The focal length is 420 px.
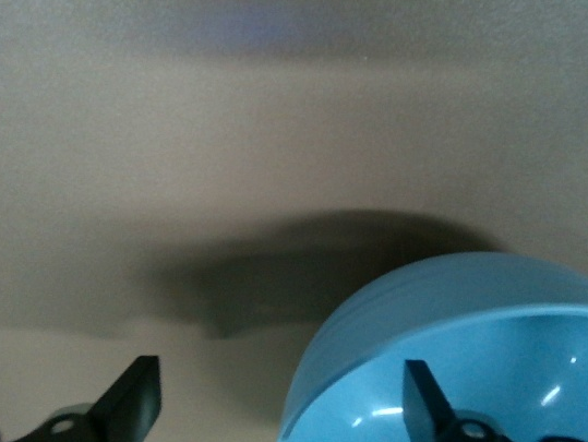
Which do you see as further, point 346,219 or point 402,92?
point 346,219

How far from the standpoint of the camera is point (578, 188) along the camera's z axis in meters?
0.146

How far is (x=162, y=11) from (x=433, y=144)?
91 millimetres

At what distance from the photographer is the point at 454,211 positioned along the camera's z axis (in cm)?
15.0

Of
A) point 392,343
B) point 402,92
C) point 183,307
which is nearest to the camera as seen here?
point 392,343

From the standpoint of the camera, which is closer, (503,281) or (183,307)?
(503,281)

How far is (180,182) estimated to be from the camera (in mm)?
144

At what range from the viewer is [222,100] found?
0.425ft

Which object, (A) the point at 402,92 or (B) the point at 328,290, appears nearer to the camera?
(A) the point at 402,92

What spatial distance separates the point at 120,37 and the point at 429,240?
0.398ft

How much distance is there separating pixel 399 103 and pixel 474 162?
0.034m

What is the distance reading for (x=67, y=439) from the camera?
0.102 metres

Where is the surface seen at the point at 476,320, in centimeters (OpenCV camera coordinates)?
(4.4, 2.4, 10.0)

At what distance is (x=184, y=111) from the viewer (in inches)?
5.18

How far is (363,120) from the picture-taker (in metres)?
0.133

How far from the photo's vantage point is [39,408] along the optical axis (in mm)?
207

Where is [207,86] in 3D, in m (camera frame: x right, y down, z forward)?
(-0.026, -0.040, 0.127)

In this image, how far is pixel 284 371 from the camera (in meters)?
0.195

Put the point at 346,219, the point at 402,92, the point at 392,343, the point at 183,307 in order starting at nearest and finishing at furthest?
1. the point at 392,343
2. the point at 402,92
3. the point at 346,219
4. the point at 183,307

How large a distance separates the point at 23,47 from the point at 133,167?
4.4 cm

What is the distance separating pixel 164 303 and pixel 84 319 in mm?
35

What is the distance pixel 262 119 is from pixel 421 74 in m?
0.050

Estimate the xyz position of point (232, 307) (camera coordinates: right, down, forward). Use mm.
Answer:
(-25, 35, 174)
